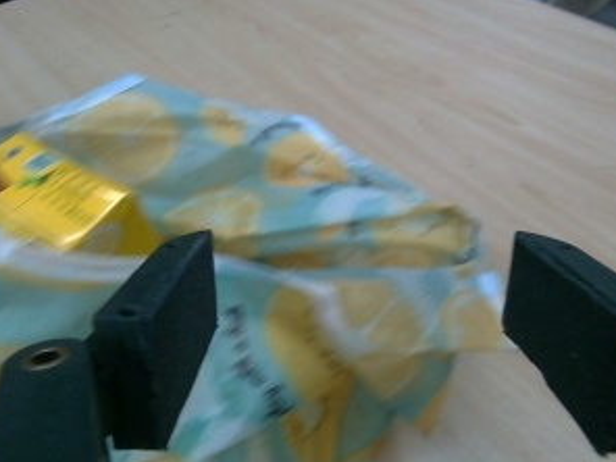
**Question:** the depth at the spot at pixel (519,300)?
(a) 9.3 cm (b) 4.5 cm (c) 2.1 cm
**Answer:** a

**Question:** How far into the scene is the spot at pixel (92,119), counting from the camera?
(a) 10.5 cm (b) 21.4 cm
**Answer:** b

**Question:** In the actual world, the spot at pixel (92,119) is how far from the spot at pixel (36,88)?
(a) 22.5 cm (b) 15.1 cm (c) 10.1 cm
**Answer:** a

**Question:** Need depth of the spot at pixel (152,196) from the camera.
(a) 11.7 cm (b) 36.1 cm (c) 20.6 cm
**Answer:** c

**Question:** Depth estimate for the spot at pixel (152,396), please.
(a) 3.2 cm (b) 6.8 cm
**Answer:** b

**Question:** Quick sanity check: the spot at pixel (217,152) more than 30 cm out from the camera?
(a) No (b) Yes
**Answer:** a

